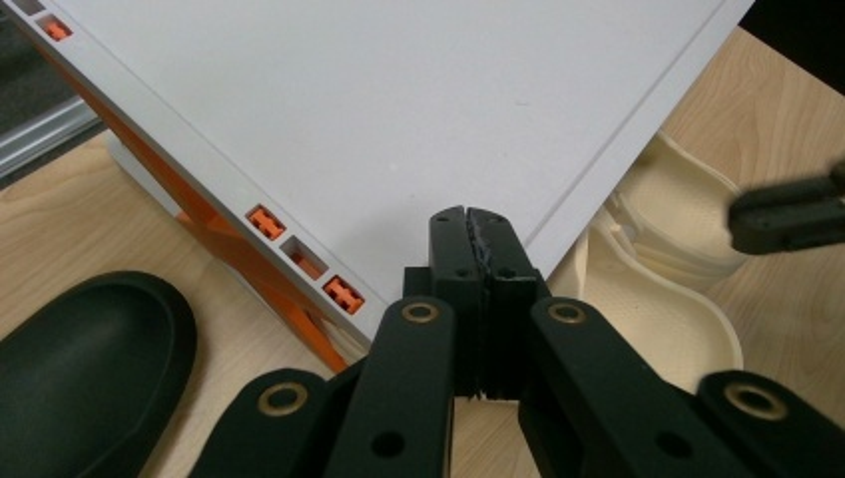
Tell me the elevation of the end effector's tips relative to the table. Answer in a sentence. To bring its tips level with the table, the hand must descend 172 mm.
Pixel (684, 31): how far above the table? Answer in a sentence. Measured up from the table, pixel (684, 31) is at 171 mm.
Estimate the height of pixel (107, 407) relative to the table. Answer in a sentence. Measured up from the table, pixel (107, 407) is at 22 mm.
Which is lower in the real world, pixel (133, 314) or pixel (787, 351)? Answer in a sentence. Of pixel (133, 314) and pixel (787, 351), pixel (787, 351) is lower.
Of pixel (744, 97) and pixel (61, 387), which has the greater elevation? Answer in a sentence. Of pixel (744, 97) and pixel (61, 387), pixel (61, 387) is higher.
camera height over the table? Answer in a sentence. The camera is 272 mm above the table.
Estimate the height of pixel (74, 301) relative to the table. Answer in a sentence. Relative to the table, the height of pixel (74, 301) is 25 mm.
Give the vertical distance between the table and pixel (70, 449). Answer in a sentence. Measured up from the table, pixel (70, 449) is at 22 mm.
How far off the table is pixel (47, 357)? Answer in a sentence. Measured up from the table, pixel (47, 357) is at 24 mm.
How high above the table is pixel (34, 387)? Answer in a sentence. Relative to the table, the height of pixel (34, 387) is 24 mm.
